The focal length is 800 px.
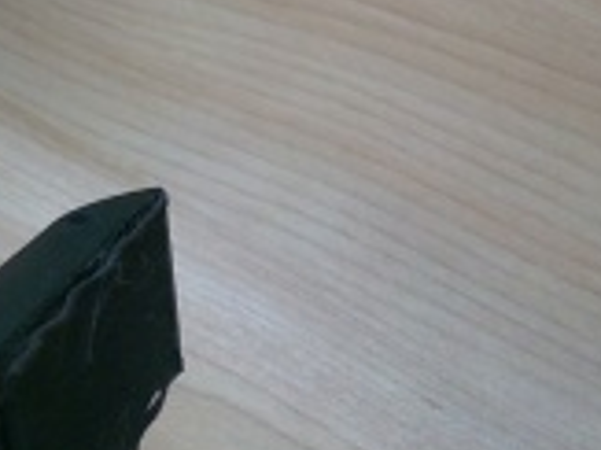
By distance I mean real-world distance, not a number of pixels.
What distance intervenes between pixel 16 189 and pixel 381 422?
103 millimetres

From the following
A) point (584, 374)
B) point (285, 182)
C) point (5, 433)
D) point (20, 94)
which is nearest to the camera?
point (5, 433)

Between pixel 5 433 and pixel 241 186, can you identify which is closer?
pixel 5 433

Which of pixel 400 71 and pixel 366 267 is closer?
pixel 366 267

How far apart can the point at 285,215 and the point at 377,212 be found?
21 millimetres

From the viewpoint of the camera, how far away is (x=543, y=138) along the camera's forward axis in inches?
7.43

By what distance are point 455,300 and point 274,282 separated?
0.040 metres

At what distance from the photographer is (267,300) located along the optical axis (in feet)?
0.584

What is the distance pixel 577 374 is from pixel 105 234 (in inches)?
4.37

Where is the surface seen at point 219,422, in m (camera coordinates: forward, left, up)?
(0.167, 0.015, -0.039)

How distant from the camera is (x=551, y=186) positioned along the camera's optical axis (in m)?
0.182

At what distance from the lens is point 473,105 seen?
0.643 ft

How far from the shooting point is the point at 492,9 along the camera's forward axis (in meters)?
0.210

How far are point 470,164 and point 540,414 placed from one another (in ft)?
0.201

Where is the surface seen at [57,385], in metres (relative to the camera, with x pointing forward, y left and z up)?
(0.074, 0.020, -0.014)

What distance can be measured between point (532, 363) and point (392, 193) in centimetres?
5.1

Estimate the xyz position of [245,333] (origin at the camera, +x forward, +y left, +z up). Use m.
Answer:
(0.175, 0.011, -0.023)

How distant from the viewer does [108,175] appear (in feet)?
0.654

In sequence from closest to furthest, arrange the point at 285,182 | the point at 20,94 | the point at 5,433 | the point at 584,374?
the point at 5,433, the point at 584,374, the point at 285,182, the point at 20,94

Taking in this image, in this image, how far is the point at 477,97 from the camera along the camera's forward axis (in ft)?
0.645

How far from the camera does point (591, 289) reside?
169 mm

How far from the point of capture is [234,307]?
178 mm

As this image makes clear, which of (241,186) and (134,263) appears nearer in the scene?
(134,263)
